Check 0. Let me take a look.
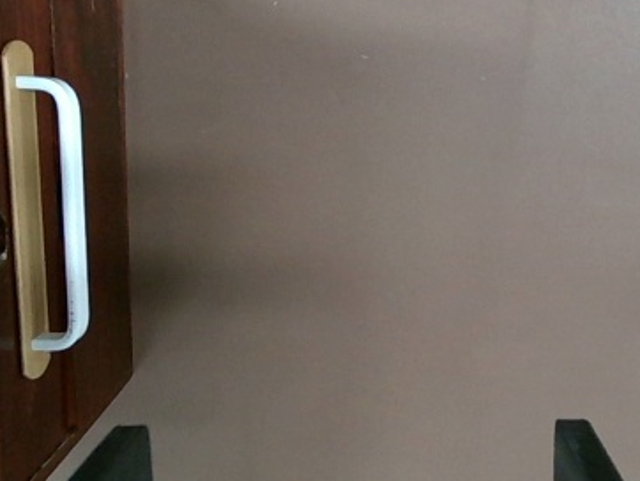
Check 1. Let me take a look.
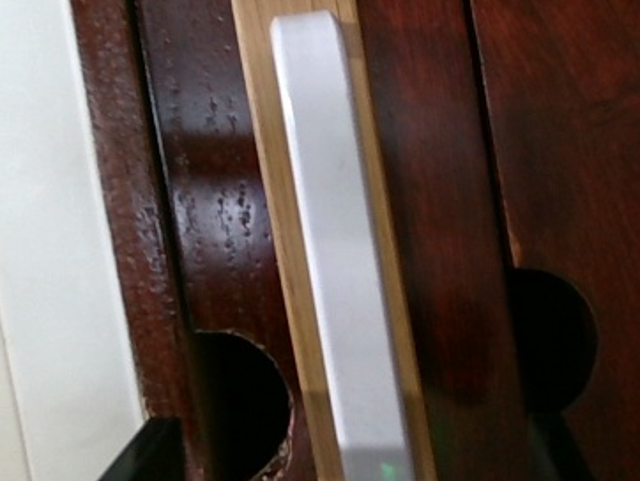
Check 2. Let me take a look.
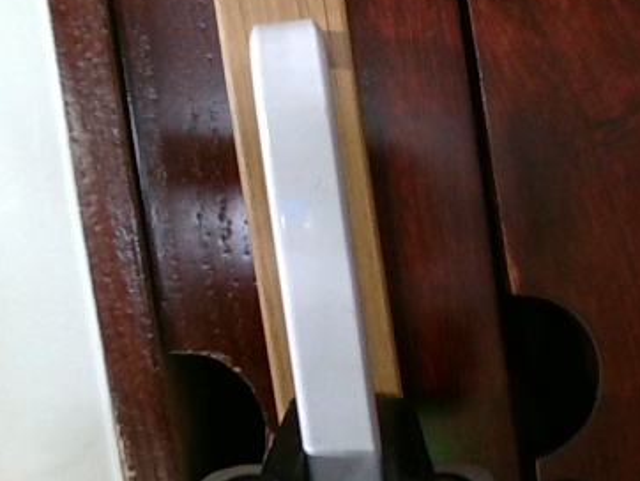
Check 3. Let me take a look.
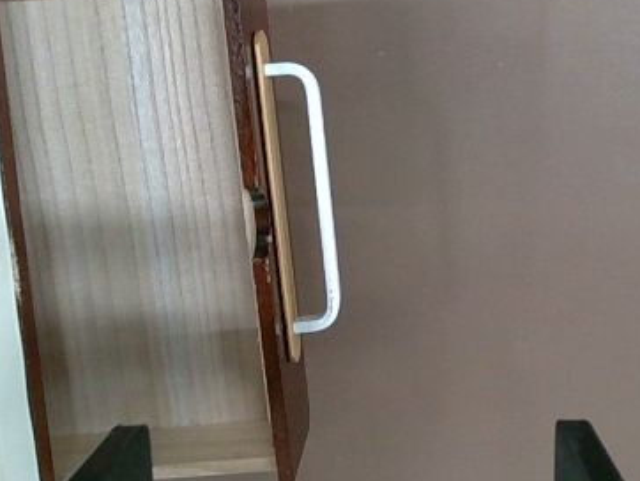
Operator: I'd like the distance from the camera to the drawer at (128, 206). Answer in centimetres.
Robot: 44.7 cm
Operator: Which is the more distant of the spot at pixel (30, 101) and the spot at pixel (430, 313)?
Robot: the spot at pixel (430, 313)
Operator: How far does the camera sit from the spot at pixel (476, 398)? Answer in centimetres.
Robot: 58.3 cm
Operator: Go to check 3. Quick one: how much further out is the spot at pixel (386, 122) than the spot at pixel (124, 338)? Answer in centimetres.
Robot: 7.2 cm
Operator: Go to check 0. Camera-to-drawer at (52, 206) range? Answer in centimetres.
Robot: 45.4 cm
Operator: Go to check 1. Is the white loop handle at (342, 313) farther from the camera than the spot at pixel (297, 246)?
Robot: no
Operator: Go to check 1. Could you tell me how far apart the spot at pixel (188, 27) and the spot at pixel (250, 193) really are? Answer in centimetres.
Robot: 4.1 cm
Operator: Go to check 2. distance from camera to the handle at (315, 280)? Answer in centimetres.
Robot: 13.0 cm
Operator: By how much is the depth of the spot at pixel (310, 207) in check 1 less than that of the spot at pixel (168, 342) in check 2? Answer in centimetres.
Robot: 2.7 cm
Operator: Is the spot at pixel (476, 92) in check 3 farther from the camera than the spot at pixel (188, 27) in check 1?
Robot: yes
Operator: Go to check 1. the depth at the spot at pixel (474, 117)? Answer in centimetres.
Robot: 16.1 cm
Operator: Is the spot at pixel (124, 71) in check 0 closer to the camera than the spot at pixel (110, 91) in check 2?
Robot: no
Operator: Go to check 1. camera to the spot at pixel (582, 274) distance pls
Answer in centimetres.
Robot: 16.6 cm
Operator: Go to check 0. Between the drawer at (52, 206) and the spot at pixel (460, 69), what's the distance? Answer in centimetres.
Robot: 30.6 cm
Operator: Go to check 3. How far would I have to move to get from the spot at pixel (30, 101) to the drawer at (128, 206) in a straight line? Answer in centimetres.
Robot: 8.5 cm
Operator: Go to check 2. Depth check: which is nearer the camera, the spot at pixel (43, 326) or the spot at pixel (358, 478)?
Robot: the spot at pixel (358, 478)
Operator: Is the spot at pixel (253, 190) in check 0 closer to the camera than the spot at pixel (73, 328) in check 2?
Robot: no
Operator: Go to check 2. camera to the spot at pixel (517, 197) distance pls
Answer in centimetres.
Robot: 15.5 cm
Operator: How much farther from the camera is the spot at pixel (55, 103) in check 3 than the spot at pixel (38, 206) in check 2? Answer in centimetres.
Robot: 27.6 cm
